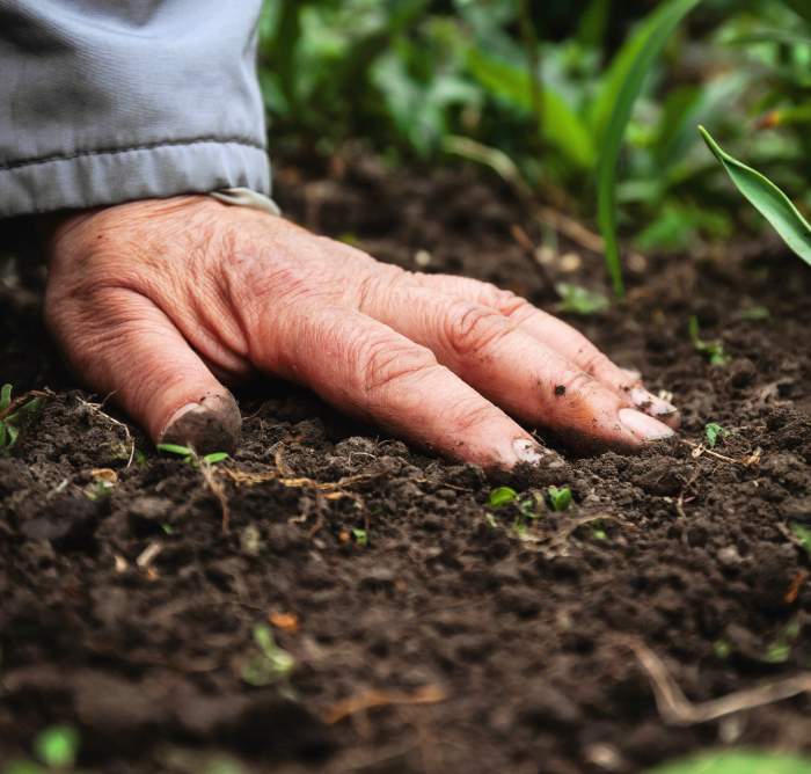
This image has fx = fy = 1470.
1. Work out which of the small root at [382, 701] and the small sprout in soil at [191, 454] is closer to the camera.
small root
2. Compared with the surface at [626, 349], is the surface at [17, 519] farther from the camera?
No
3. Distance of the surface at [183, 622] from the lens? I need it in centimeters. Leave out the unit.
36.0
